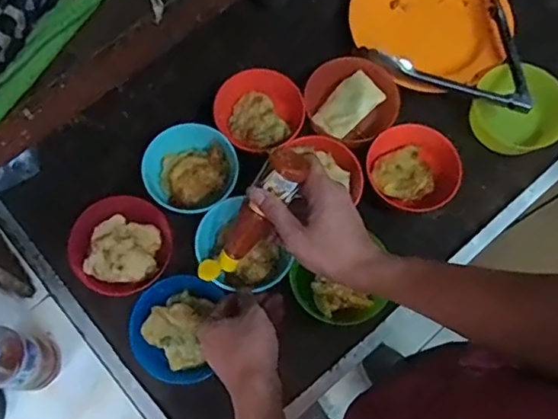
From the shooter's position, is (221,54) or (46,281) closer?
(46,281)

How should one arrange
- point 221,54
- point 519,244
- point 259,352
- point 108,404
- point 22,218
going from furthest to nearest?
point 519,244, point 221,54, point 22,218, point 108,404, point 259,352

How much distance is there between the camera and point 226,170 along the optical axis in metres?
0.663

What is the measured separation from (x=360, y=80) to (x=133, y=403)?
490mm

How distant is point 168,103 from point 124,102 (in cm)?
6.0

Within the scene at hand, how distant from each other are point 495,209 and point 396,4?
32.0 centimetres

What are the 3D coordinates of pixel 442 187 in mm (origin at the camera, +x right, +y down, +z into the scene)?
(200, -27, 680)

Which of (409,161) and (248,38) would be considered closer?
(409,161)

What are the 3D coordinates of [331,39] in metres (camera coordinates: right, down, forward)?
(0.075, -0.248, 0.810)

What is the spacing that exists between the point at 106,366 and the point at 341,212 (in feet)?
1.077

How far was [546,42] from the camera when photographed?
825 mm

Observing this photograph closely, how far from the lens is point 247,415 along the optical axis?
0.443 m

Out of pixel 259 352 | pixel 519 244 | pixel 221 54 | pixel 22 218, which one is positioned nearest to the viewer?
pixel 259 352

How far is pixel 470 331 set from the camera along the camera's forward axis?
465mm

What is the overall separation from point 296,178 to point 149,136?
30.2 cm

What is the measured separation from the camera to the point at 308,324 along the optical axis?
62.8 cm

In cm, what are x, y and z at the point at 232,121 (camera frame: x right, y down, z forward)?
(-6.0, -11.4, 70.7)

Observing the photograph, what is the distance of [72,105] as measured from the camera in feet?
1.330

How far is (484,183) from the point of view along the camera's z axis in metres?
0.714

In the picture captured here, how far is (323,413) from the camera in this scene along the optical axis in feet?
4.262

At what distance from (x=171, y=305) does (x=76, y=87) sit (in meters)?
0.299

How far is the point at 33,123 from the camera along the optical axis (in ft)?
1.290

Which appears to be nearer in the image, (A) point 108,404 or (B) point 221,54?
(A) point 108,404
